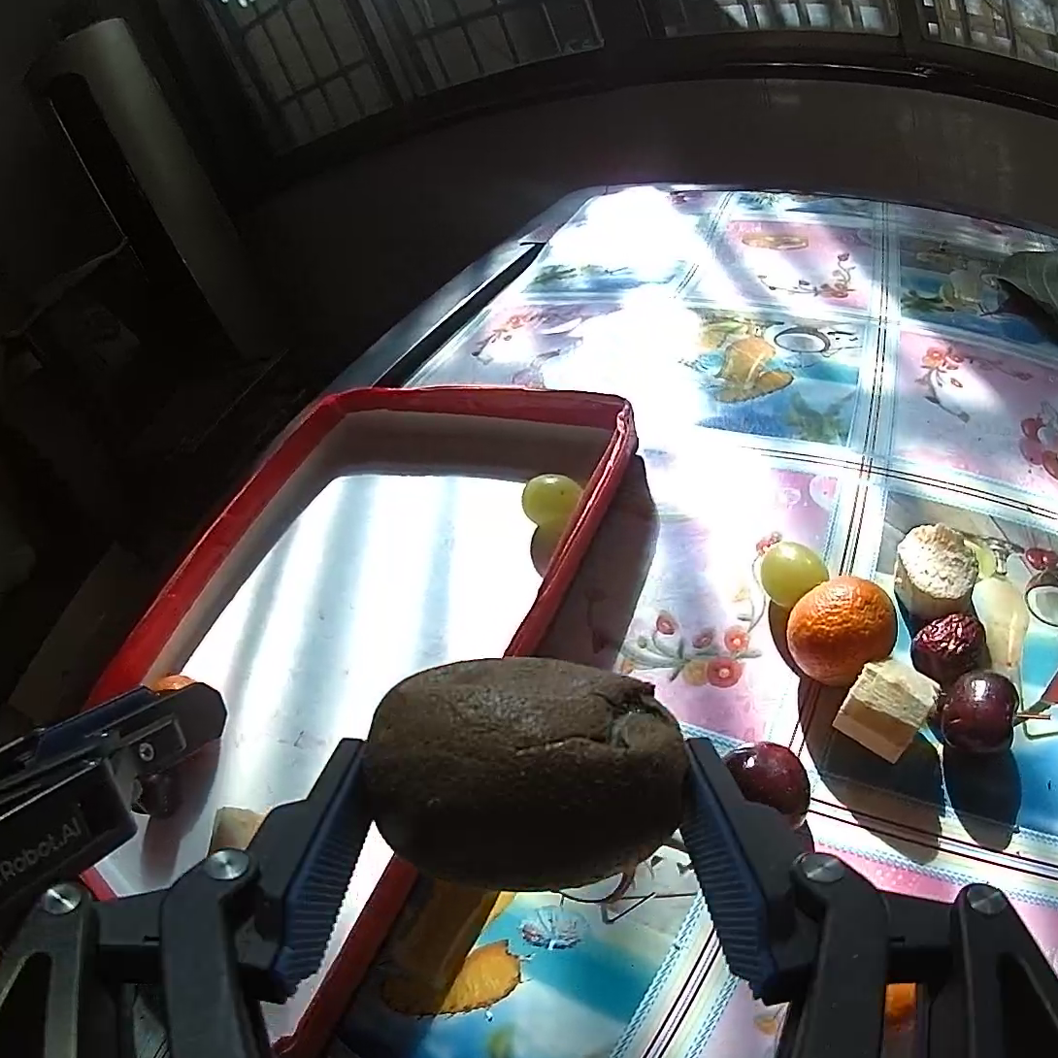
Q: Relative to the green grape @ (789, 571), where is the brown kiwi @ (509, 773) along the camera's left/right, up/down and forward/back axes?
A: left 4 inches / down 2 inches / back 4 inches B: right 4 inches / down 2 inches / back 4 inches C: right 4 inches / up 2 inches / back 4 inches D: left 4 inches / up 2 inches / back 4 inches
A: A
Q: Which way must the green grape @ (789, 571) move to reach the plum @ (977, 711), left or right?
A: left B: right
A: B
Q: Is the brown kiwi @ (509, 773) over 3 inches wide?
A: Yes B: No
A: B
